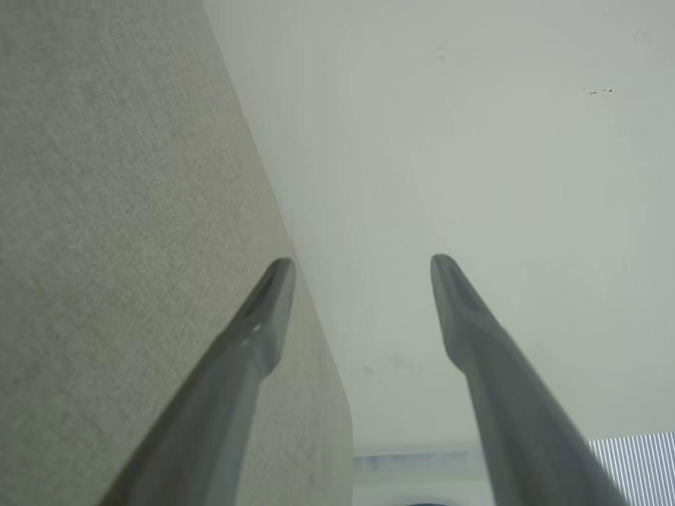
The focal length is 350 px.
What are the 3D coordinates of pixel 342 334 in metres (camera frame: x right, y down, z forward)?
(0.012, 0.201, 0.870)

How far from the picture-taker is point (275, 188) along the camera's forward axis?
642 millimetres

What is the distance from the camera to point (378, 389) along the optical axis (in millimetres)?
1008

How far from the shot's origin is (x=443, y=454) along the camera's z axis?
4.093 ft

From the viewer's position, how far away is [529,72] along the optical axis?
497 millimetres

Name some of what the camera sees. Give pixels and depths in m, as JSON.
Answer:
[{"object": "pale wall", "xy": [563, 211], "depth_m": 0.636}]

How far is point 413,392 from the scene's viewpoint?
1014 millimetres

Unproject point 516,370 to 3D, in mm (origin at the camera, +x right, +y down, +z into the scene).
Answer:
(36, 23, 66)

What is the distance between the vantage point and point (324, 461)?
18.46 inches

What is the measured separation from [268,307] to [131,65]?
20.9cm

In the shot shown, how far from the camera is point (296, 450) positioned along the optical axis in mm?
375

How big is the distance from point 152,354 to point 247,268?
0.422ft

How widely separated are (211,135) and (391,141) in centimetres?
35.4

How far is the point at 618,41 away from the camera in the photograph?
456 millimetres

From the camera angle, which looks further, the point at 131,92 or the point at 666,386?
the point at 666,386

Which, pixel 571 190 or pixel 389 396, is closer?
pixel 571 190

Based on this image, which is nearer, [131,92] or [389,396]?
[131,92]

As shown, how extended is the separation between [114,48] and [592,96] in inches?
25.12
